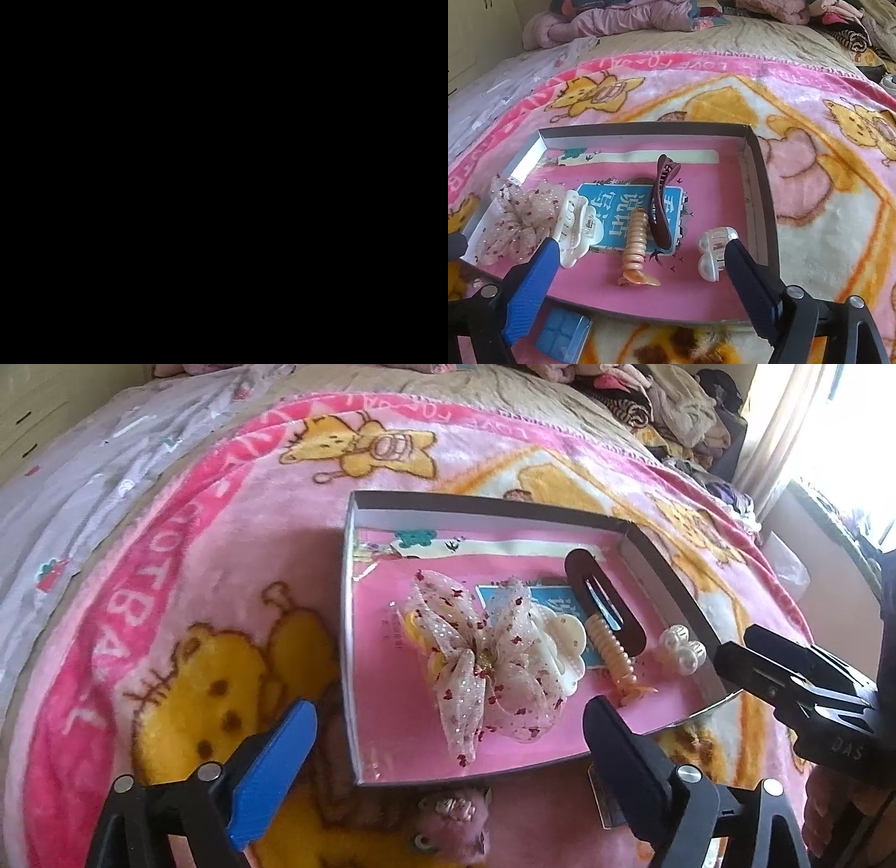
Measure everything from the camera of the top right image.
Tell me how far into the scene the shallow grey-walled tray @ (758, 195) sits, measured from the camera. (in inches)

9.2 in.

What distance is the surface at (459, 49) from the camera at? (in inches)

51.6 in.

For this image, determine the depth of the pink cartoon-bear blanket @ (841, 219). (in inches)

8.5 in.

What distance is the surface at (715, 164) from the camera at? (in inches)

11.5 in.

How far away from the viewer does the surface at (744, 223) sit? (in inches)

9.0 in.

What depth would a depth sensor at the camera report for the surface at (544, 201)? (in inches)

8.0 in.

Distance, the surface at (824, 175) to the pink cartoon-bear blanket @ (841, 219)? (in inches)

2.7 in.

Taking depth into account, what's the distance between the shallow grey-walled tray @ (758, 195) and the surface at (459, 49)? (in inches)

102.1 in.

